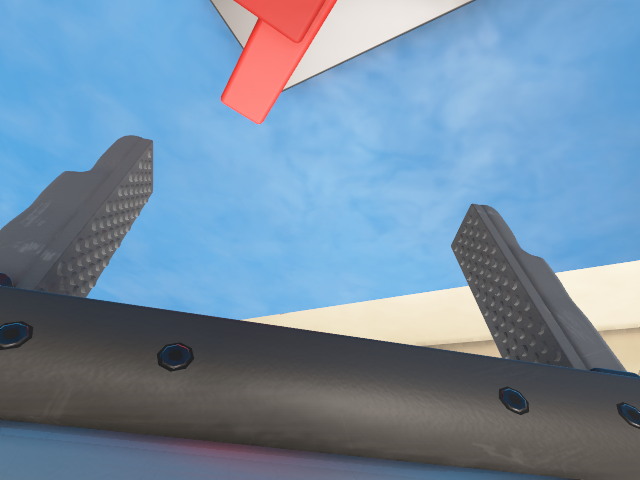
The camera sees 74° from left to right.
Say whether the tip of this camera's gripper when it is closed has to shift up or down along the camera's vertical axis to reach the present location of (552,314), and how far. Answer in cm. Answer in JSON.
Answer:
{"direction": "down", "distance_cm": 3.4}

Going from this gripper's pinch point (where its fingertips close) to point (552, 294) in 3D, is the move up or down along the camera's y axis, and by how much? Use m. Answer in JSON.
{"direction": "down", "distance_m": 0.030}

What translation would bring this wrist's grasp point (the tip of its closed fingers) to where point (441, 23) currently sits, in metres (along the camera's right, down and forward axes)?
(0.061, -0.090, 0.055)

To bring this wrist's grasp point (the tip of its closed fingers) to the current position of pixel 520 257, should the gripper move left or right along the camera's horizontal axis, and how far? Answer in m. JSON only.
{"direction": "right", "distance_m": 0.061}

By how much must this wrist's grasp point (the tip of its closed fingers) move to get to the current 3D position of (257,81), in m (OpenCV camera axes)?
(-0.020, -0.041, -0.001)

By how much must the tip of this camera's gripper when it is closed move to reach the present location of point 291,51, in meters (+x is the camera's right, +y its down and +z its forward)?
(-0.008, -0.047, -0.012)

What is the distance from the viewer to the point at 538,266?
0.12 meters

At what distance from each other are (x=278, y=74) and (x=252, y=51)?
0.036 ft

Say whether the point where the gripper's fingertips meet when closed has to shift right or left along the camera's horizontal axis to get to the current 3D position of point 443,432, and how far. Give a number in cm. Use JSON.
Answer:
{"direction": "right", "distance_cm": 1.9}

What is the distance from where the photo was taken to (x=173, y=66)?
25.4cm

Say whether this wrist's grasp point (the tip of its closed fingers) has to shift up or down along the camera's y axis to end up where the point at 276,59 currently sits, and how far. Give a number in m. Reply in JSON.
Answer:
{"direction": "up", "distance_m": 0.045}

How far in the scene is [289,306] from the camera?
43.8 centimetres

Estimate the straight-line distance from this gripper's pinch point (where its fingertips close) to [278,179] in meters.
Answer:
0.16

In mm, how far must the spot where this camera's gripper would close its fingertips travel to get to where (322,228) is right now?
185

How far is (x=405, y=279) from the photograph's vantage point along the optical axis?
1.200 feet

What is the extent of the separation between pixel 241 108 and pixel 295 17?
43 millimetres

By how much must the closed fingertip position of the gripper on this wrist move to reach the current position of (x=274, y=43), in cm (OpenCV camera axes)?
(-1.3, -4.9, -1.3)

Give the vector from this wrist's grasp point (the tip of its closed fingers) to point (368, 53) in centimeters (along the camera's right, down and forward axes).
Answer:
(2.7, -8.3, 7.3)

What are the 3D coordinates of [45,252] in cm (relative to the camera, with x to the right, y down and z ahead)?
(-5.6, 0.3, 8.7)
